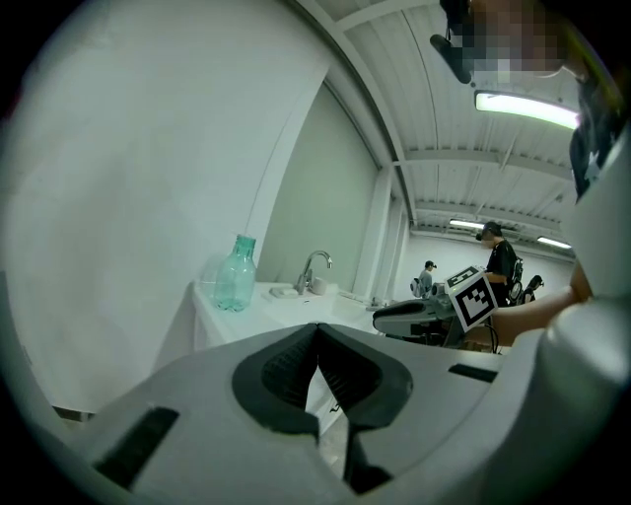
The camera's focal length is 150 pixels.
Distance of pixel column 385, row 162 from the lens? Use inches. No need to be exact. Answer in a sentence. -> Pixel column 385, row 162 is at a depth of 76 inches.
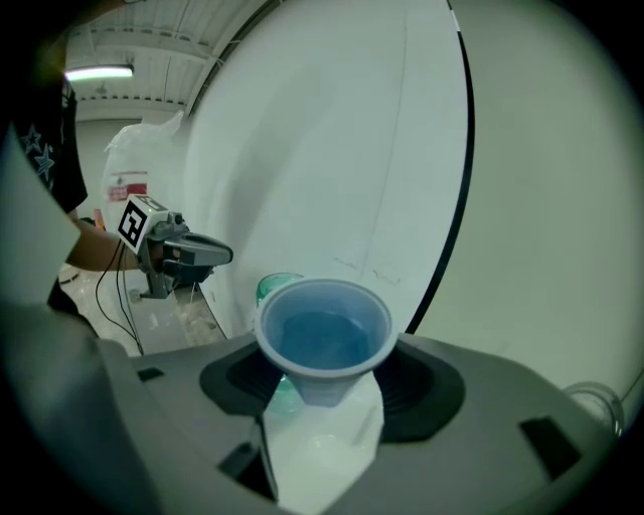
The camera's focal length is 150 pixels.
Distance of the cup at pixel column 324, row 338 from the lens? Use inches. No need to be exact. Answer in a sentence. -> The cup at pixel column 324, row 338 is at a depth of 4 inches.
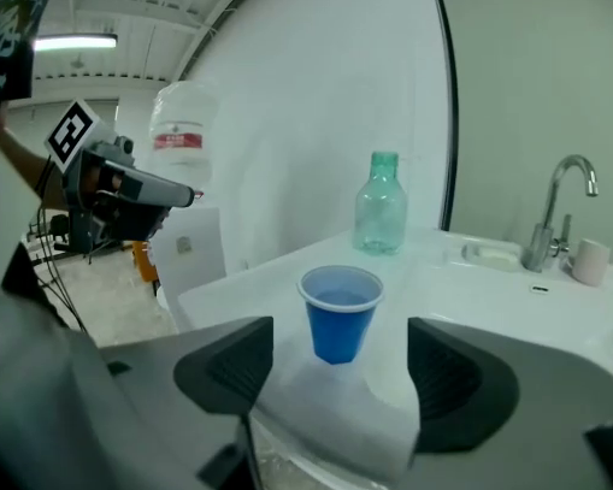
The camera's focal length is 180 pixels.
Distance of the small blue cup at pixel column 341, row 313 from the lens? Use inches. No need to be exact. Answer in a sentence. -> The small blue cup at pixel column 341, row 313 is at a depth of 5 inches.
